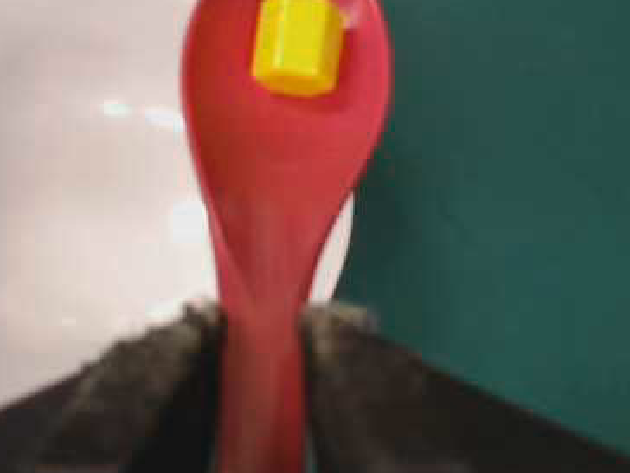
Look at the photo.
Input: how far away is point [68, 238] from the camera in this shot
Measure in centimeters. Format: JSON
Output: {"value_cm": 36.5}
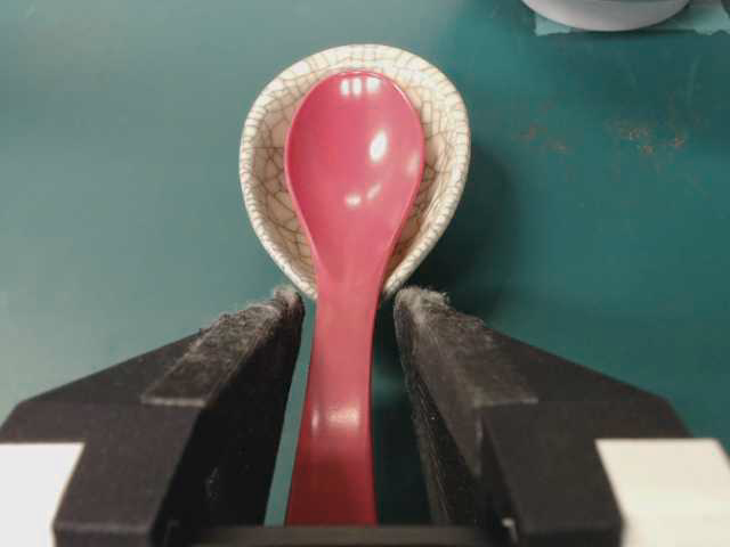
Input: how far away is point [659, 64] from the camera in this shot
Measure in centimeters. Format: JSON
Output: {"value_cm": 25.0}
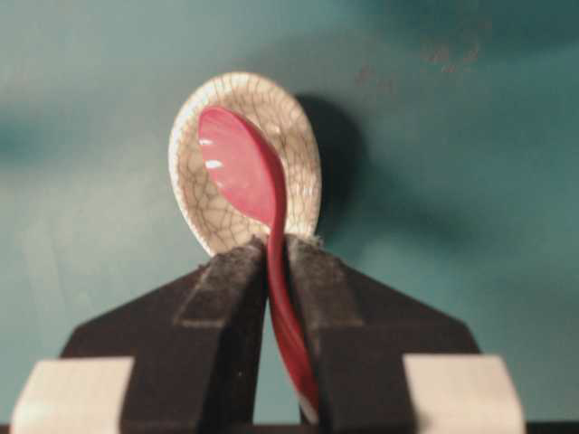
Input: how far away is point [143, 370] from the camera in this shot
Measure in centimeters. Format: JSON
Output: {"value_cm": 8.5}
